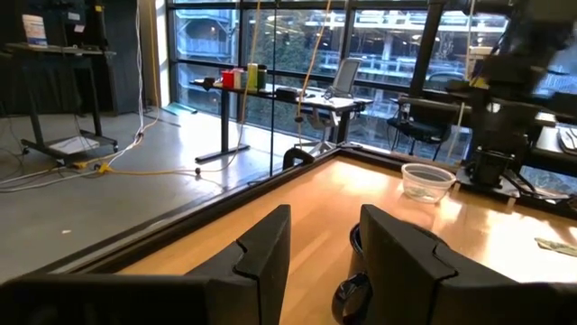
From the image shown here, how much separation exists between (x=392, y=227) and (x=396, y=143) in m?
3.246

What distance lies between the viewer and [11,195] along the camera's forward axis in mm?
1970

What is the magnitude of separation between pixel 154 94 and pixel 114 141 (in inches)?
70.14

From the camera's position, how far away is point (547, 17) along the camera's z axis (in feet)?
1.241

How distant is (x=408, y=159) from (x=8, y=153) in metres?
3.346

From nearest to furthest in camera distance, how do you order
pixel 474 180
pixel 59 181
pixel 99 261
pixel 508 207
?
pixel 99 261 < pixel 508 207 < pixel 474 180 < pixel 59 181

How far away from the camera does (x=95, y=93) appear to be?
285.5cm

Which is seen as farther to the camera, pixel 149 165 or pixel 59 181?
pixel 149 165

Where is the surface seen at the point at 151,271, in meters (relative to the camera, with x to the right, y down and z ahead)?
(-0.165, 0.125, 0.343)

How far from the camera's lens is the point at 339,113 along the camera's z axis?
2283 millimetres

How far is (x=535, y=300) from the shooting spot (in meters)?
0.036

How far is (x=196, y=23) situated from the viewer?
410.4cm

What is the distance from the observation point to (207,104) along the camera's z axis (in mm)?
4313

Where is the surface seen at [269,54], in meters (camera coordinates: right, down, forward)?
(-0.274, -1.378, 3.627)

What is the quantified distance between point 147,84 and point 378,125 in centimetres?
331.5

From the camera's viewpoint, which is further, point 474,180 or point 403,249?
point 474,180

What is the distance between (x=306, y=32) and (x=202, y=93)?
5.950ft

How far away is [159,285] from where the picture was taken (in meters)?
0.035

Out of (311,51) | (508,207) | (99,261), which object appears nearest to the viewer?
(99,261)

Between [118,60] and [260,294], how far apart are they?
14.808 ft

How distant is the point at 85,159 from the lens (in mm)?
2585

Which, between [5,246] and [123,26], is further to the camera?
[123,26]

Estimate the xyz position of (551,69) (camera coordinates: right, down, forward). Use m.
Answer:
(0.373, -0.137, 0.414)
